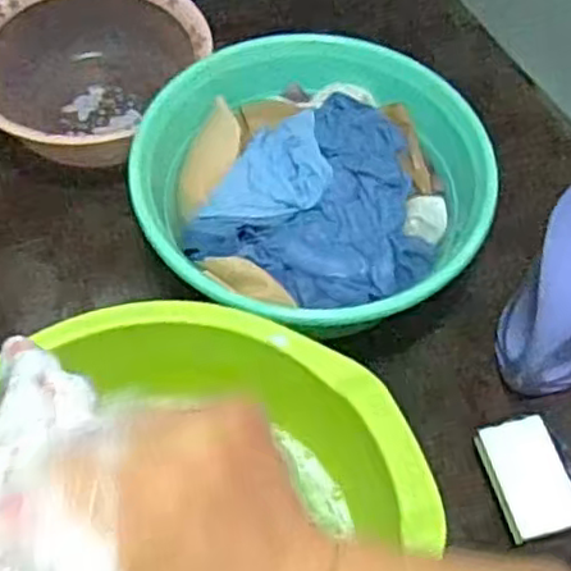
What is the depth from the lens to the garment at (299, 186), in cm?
90.8
